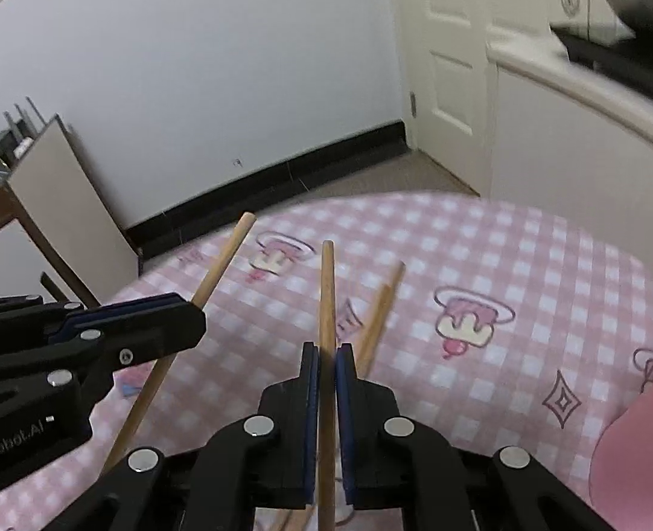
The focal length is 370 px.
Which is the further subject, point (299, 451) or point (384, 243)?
point (384, 243)

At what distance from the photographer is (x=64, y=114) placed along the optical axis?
107.1 cm

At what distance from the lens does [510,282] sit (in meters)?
0.233

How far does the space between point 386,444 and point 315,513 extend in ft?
0.390

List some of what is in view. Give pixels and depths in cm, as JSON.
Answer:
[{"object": "low cabinet", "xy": [42, 231], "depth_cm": 75.6}]

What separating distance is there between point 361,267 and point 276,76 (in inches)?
51.81

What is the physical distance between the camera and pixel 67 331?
0.102 metres

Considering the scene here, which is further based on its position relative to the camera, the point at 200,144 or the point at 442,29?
the point at 200,144

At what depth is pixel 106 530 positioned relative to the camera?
0.159 ft

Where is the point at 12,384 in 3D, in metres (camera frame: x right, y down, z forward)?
(-0.075, 0.029, 0.062)

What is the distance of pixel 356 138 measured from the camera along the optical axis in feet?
5.356

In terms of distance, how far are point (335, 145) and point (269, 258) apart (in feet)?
4.703

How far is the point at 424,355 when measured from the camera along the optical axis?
21.1 centimetres

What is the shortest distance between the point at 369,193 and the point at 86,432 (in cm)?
149.1

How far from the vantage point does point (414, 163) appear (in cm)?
160.4

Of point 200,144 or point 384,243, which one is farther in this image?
point 200,144

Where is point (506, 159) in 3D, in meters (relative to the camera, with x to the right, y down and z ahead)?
(0.262, -0.154, 0.483)

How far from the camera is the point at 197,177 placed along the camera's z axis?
148.3cm
